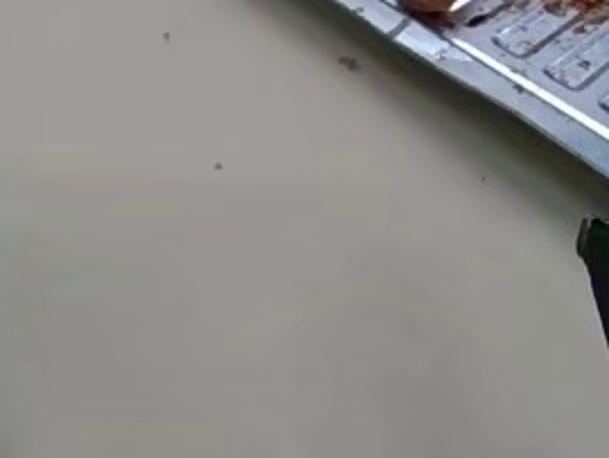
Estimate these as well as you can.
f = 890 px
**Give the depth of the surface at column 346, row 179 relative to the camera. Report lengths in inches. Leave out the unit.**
6.0

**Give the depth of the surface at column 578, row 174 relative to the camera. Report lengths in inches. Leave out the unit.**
6.3

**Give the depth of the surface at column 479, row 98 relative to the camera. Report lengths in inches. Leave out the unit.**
6.7

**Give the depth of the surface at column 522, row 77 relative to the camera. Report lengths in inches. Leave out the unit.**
7.0

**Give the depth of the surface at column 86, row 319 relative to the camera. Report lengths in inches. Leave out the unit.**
5.0

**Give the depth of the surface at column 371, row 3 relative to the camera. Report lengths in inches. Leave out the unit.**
7.1

